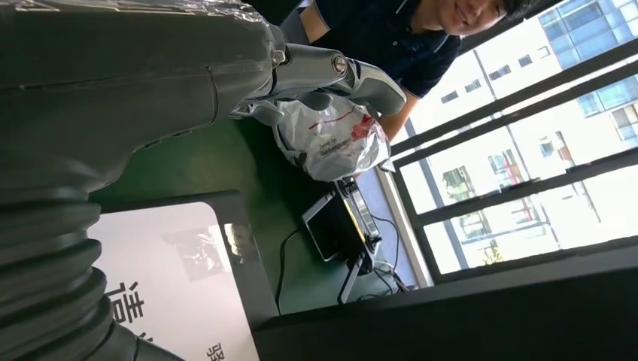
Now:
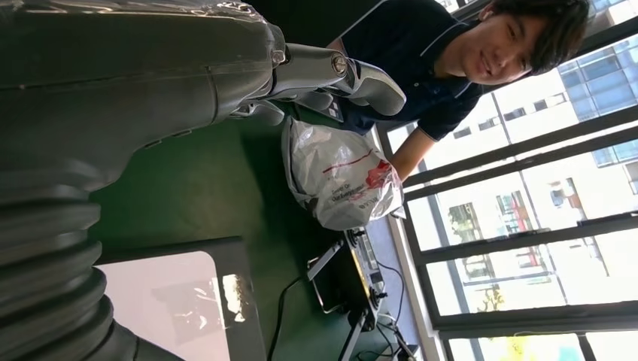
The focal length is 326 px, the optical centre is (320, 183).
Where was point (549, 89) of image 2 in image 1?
[532, 43]
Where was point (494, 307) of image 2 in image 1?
[493, 262]
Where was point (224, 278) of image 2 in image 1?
[226, 226]
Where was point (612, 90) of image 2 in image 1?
[595, 38]
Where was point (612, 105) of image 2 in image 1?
[595, 53]
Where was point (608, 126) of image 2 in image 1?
[591, 71]
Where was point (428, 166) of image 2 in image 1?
[417, 130]
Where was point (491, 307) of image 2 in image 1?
[490, 263]
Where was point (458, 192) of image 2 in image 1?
[449, 154]
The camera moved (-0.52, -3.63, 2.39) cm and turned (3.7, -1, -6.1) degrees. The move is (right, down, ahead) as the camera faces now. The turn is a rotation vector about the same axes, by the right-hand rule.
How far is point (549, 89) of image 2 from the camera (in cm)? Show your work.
Same point in image 1: (532, 43)
Lens distortion: small
Corrected for the turn = (532, 43) rotated by (-3.7, 1, 6.1) degrees = (548, 89)
Parallax in x = 548 - 549 = -1 px, too small to triangulate
Depth ~ 255.0 cm
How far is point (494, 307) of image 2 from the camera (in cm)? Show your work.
Same point in image 1: (493, 262)
Lens distortion: small
Corrected for the turn = (493, 262) rotated by (-3.7, 1, 6.1) degrees = (493, 304)
Parallax in y = 304 - 307 = -3 px, too small to triangulate
Depth ~ 263.0 cm
